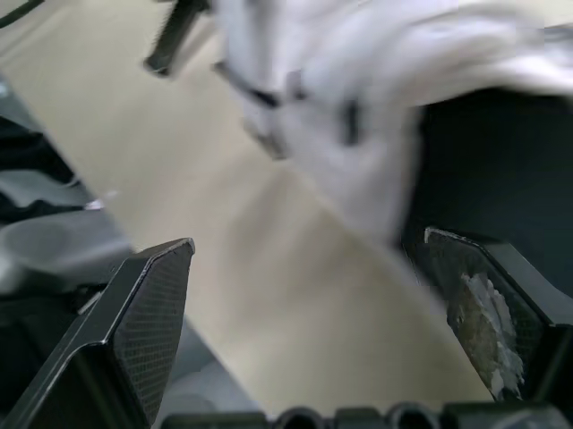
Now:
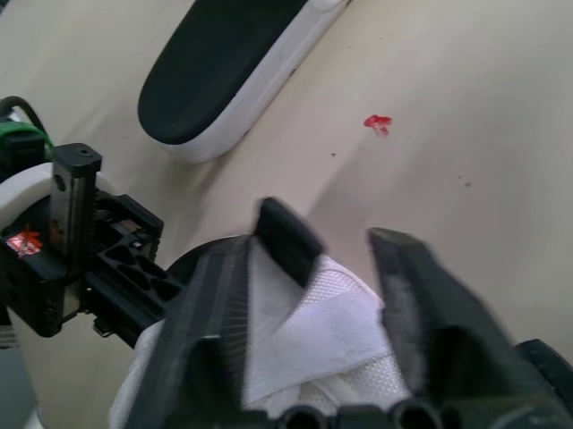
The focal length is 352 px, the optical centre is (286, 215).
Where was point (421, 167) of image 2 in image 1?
out of view
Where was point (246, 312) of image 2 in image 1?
on the gripper
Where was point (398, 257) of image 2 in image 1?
on the gripper
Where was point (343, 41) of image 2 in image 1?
out of view
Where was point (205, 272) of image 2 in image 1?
on the gripper
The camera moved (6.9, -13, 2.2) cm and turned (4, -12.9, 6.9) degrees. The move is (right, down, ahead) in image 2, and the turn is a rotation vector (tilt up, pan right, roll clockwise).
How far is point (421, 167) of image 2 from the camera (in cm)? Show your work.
Match in image 1: out of view, so can't triangulate
Depth by eye ≈ 14.0 cm
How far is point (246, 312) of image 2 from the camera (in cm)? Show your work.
Match in image 1: it moves with the camera, so can't triangulate
Depth by eye ≈ 7.7 cm
